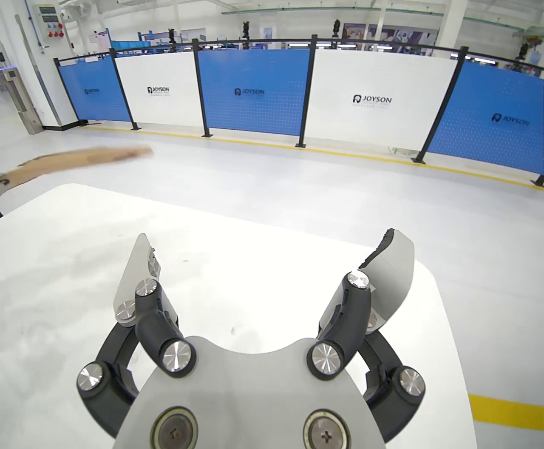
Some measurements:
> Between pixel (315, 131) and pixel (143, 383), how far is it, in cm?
Roughly 278 cm
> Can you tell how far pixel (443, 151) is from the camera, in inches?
Roughly 88 in
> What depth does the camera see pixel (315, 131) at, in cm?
Roughly 255 cm
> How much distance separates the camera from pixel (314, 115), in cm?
Roughly 244 cm
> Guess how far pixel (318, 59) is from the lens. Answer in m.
Roughly 2.10 m
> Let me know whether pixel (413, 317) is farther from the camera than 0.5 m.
No
